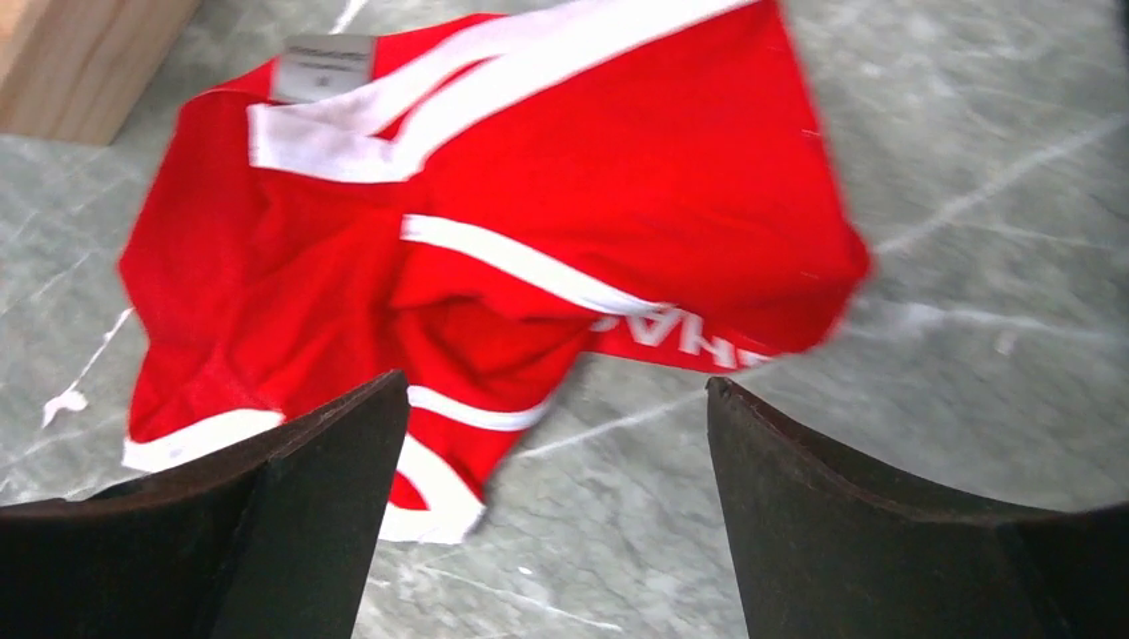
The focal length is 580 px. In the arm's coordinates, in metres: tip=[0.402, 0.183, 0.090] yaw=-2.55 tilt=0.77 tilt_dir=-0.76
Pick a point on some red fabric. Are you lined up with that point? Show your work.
Red fabric: pixel (657, 179)
Spot straight below the gripper: (602, 341)
Gap right in the picture ~ 0.024 m
Gap up in the picture ~ 0.056 m
Picture right, in the arm's axes = (cos(yaw), sin(yaw)) = (cos(-2.55), sin(-2.55)) = (-0.830, -0.558)
Picture up, in the arm's axes = (-sin(yaw), cos(yaw)) = (0.558, -0.830)
Move = gap right * picture right + gap up * picture up = 0.024 * (-0.830, -0.558) + 0.056 * (0.558, -0.830) = (0.011, -0.060) m
New position = tip + move = (0.402, 0.183) + (0.011, -0.060) = (0.413, 0.123) m
Distance to move = sqrt(0.011**2 + (-0.060)**2) = 0.061 m
Lined up (within 0.02 m)? 0.061 >= 0.02, so no
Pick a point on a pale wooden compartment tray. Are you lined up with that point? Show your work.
Pale wooden compartment tray: pixel (84, 47)
Spot straight below the gripper: (602, 341)
Gap right in the picture ~ -0.197 m
Gap up in the picture ~ 0.113 m
Picture right, in the arm's axes = (cos(yaw), sin(yaw)) = (cos(-2.55), sin(-2.55)) = (-0.830, -0.558)
Picture up, in the arm's axes = (-sin(yaw), cos(yaw)) = (0.558, -0.830)
Move = gap right * picture right + gap up * picture up = -0.197 * (-0.830, -0.558) + 0.113 * (0.558, -0.830) = (0.227, 0.016) m
New position = tip + move = (0.402, 0.183) + (0.227, 0.016) = (0.629, 0.199) m
Distance to move = sqrt(0.227**2 + 0.016**2) = 0.228 m
Lined up (within 0.02 m)? 0.228 >= 0.02, so no
